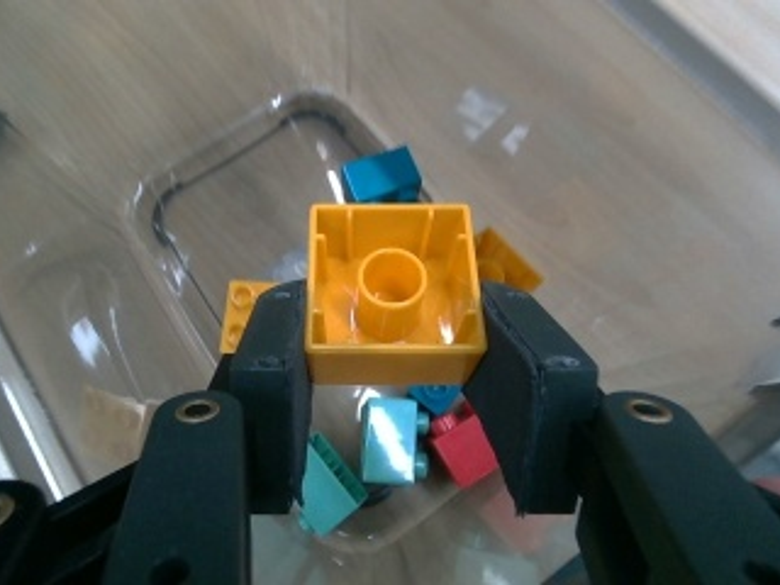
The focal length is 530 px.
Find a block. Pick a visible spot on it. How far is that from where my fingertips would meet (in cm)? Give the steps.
Where the fingertips would meet: at (389, 323), depth ≈ 11.2 cm
Block: at (408, 310), depth ≈ 9.3 cm
Ahead = object depth - fingertip depth = 9.3 - 11.2 = -1.9 cm
Right of the fingertips ≈ 0.2 cm
Down from the fingertips ≈ -0.3 cm
Straight-line distance = sqrt(ahead^2 + right^2 + down^2) = sqrt((-1.9)^2 + 0.2^2 + (-0.3)^2) = 1.9 cm
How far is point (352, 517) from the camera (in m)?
0.208
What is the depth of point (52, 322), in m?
0.240
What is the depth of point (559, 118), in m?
0.260
